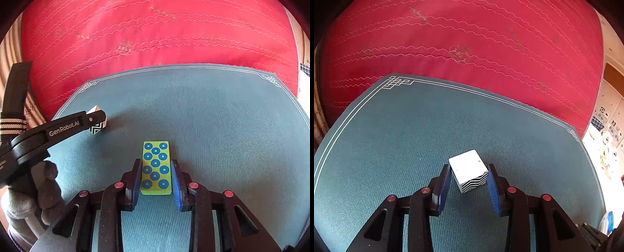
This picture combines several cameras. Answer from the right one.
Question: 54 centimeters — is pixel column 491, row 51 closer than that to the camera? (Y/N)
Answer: Y

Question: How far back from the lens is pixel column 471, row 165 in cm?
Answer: 11

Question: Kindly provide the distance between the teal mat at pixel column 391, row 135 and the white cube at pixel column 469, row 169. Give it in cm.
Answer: 12

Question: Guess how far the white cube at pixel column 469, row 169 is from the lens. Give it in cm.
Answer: 11

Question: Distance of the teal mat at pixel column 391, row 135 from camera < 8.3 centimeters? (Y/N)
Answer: N

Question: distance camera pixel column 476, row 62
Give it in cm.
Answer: 31

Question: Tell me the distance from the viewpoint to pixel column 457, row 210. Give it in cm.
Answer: 11

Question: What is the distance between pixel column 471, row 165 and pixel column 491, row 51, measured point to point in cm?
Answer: 34

